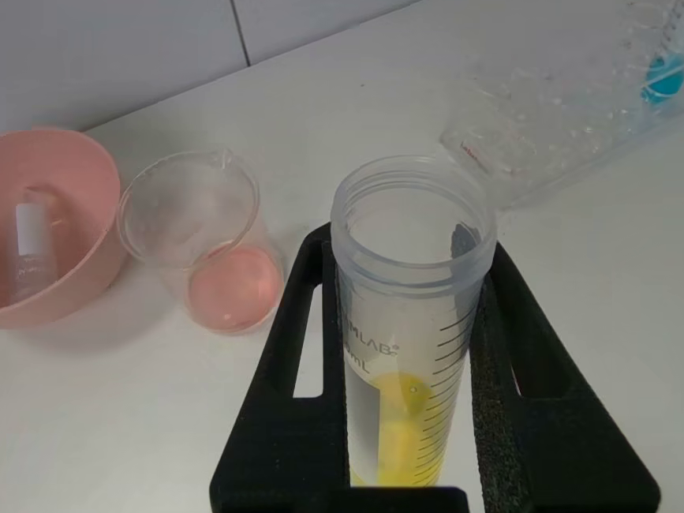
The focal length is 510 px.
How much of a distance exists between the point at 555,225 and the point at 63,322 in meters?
0.382

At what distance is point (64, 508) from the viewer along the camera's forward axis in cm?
31.8

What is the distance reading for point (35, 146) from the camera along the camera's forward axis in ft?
1.242

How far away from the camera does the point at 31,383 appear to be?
1.187 feet

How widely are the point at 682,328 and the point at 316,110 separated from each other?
1.109 feet

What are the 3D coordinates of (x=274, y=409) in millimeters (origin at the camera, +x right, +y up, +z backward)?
(-10, -23, -77)

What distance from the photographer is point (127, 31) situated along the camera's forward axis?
424 millimetres

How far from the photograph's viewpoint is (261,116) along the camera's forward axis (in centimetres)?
46.7

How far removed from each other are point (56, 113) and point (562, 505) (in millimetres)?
501

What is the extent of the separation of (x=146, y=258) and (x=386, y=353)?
0.234m

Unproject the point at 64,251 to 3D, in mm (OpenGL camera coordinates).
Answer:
(-217, 4, -402)

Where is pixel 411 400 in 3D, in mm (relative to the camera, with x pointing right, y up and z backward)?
(17, -34, -120)

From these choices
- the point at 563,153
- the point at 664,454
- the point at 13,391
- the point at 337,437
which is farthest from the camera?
the point at 563,153

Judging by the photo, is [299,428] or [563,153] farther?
[563,153]

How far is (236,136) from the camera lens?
45.7 cm

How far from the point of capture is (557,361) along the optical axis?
0.271 feet

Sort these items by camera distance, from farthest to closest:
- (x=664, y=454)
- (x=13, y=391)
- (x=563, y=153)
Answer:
(x=563, y=153) → (x=13, y=391) → (x=664, y=454)

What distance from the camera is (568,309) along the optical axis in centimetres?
35.4

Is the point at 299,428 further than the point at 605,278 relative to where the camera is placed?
No

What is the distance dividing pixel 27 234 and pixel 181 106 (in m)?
0.180

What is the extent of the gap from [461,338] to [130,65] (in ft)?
1.436

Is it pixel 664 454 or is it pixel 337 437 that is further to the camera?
pixel 664 454

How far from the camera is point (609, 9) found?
1.658 feet
